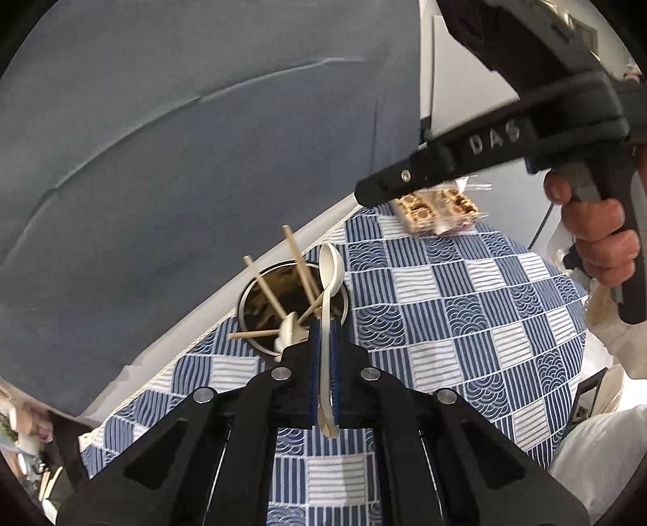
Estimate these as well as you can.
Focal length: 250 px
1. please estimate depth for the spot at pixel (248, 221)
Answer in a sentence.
The z-distance from the camera to the spot at pixel (248, 221) is 15.8 inches.
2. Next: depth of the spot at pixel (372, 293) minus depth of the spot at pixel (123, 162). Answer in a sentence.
How much farther the spot at pixel (372, 293) is than the spot at pixel (123, 162) from the camera: 8.0 inches.
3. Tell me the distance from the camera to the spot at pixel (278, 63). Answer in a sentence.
From the lens, the spot at pixel (278, 63) is about 10.6 inches away.
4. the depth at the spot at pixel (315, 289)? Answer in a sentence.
The z-distance from the camera to the spot at pixel (315, 289) is 10.0 inches.
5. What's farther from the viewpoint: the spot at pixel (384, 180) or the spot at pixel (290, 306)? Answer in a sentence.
Out of the spot at pixel (384, 180) and the spot at pixel (290, 306), the one further from the camera is the spot at pixel (290, 306).
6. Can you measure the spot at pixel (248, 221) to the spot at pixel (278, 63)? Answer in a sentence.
As the crow flies, the spot at pixel (248, 221) to the spot at pixel (278, 63) is 10.3 inches.
